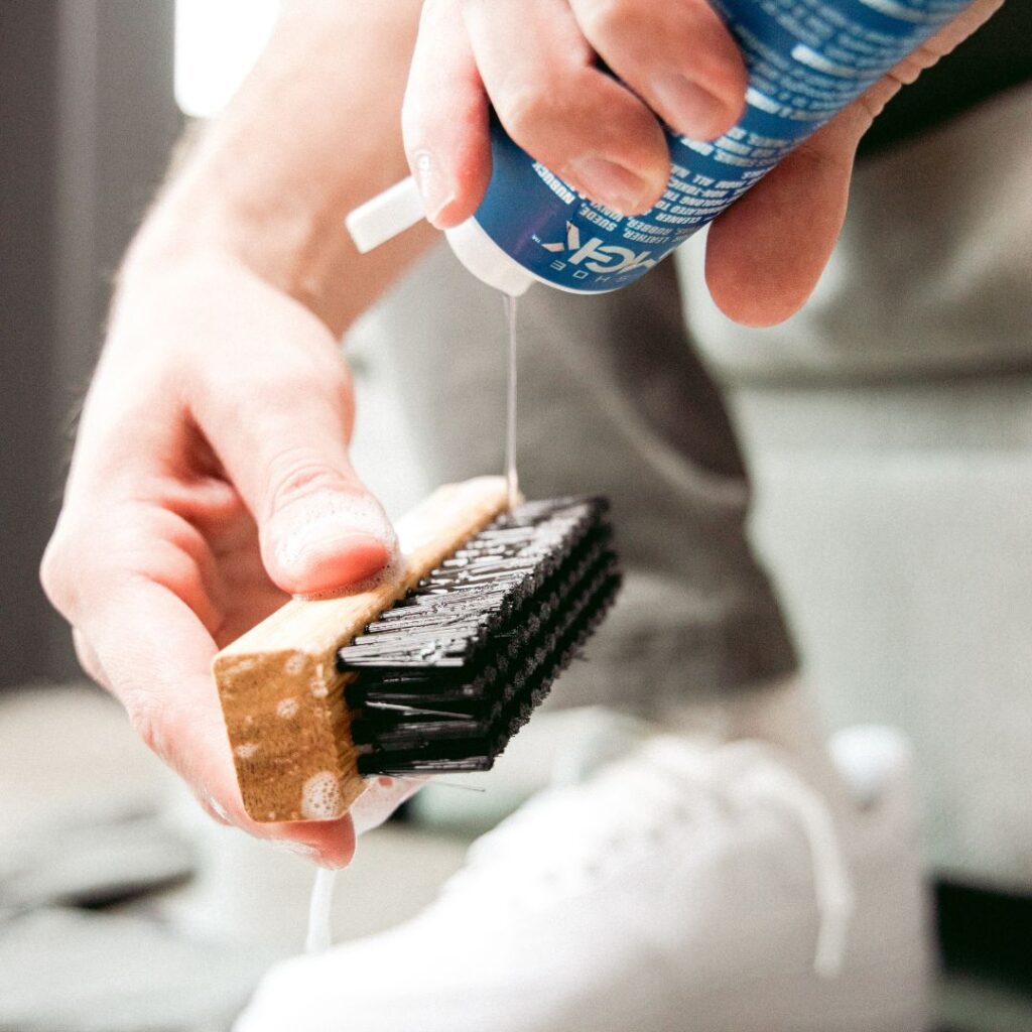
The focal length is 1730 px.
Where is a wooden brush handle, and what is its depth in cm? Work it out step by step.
Location: (305, 672)
Edge pixels: (241, 792), (479, 477)
Span in the image = sqrt((479 - 241)^2 + (792 - 477)^2) = 395 px
Physical span ≈ 8.3 cm
Depth = focal length * physical span / span in the image = 1730 * 8.3 / 395 = 36.4 cm
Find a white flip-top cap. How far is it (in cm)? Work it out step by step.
Location: (461, 238)
Edge pixels: (359, 207), (532, 278)
Span in the image = sqrt((532 - 359)^2 + (278 - 207)^2) = 187 px
Physical span ≈ 4.5 cm
Depth = focal length * physical span / span in the image = 1730 * 4.5 / 187 = 41.6 cm
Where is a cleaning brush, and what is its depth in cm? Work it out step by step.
Location: (418, 650)
Edge pixels: (239, 774), (607, 523)
Span in the image = sqrt((607 - 239)^2 + (774 - 523)^2) = 445 px
Physical span ≈ 9.6 cm
Depth = focal length * physical span / span in the image = 1730 * 9.6 / 445 = 37.3 cm
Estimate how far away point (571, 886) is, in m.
0.558
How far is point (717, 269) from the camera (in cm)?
41.6
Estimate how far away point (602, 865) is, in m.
0.566
